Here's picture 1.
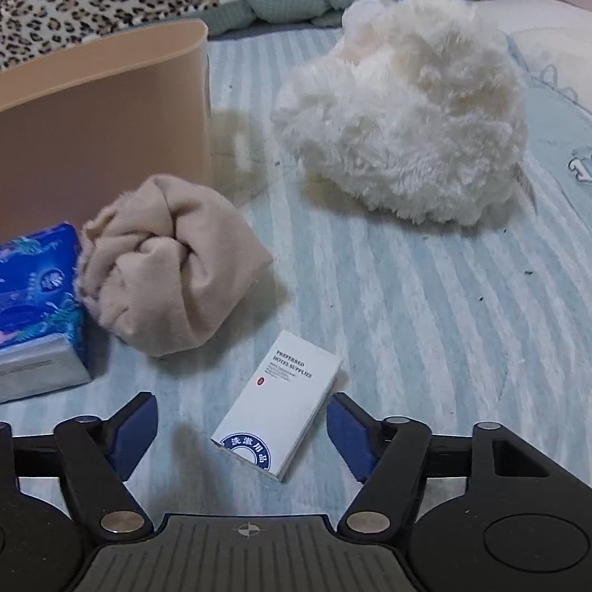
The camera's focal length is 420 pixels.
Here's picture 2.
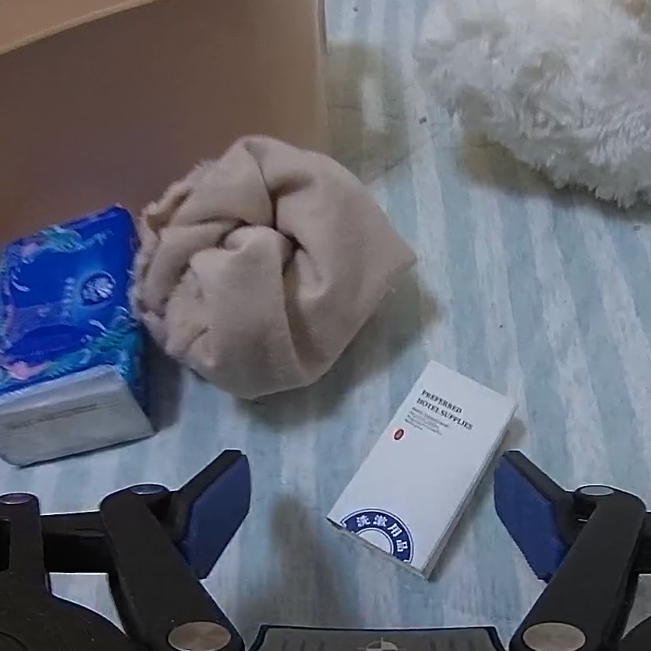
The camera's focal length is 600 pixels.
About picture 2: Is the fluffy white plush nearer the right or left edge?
Right.
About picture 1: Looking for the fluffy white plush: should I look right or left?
Right.
